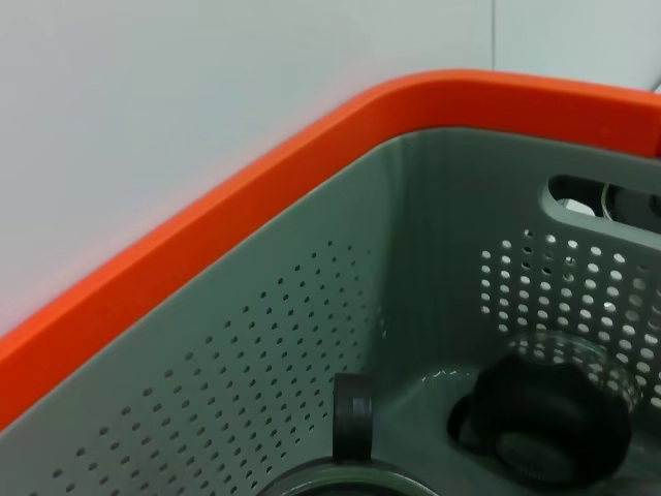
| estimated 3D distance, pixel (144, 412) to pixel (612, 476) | 21.7 centimetres |
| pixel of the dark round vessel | (542, 419) |
